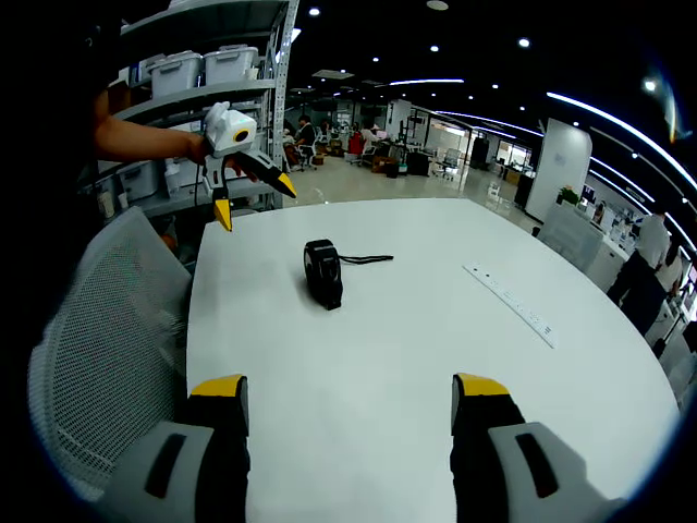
<question>Distance from camera: which is greater, pixel (x=392, y=166) or pixel (x=407, y=136)? Tell me briefly.</question>
<answer>Pixel (x=407, y=136), I'd say.</answer>
<question>how far pixel (x=392, y=166) from pixel (x=442, y=390)
Tell me briefly.</question>
<answer>Straight line: 488 centimeters.</answer>
<question>Which is farther away in this picture, pixel (x=442, y=390) or pixel (x=374, y=105)? Answer in a sentence.</question>
<answer>Pixel (x=374, y=105) is deeper.</answer>
<question>which is nearer, pixel (x=340, y=194) or pixel (x=439, y=207)
Answer in a sentence.</question>
<answer>Pixel (x=439, y=207) is the nearer one.</answer>
<question>Say the depth of pixel (x=383, y=204). Tell me briefly.</question>
<answer>80 centimeters, roughly.</answer>
